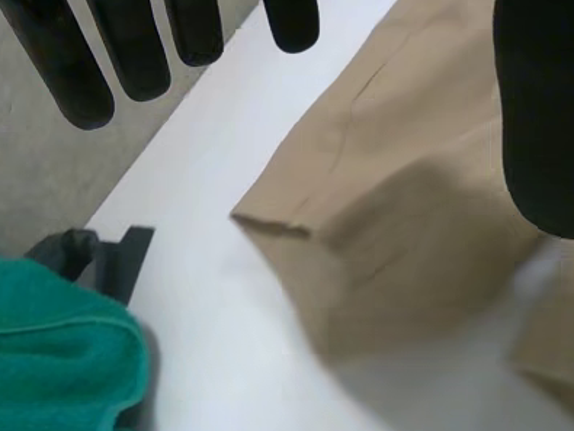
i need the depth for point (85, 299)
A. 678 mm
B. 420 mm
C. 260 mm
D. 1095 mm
B
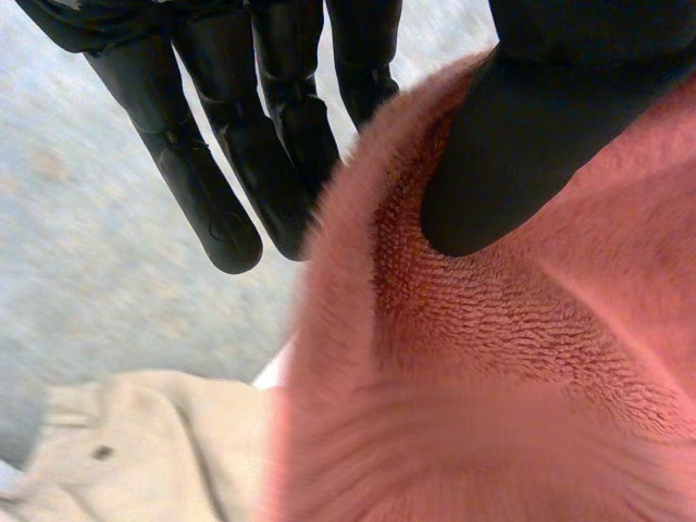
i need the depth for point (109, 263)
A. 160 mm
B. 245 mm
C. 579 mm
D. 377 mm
C
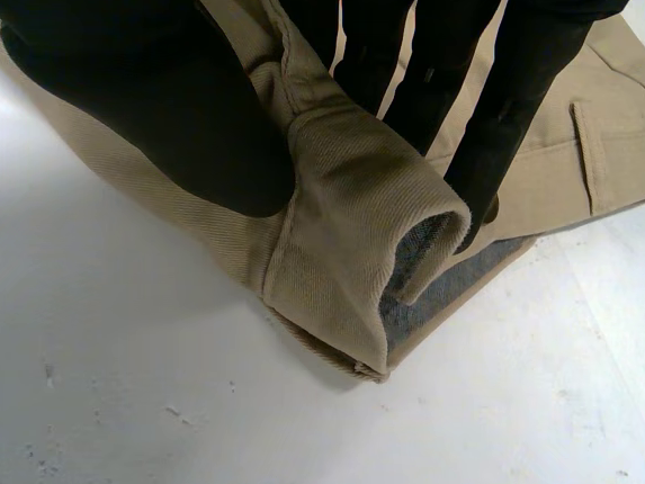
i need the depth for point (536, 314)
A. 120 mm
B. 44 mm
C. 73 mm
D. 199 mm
D
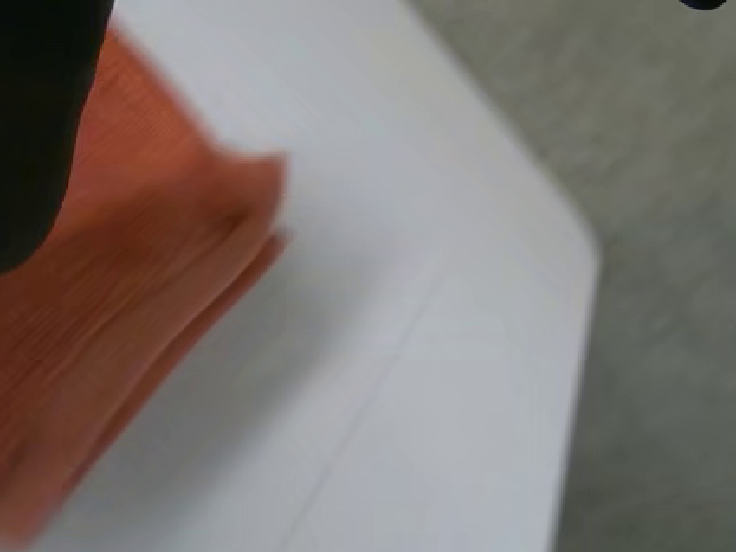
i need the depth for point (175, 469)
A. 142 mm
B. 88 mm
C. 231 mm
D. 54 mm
C
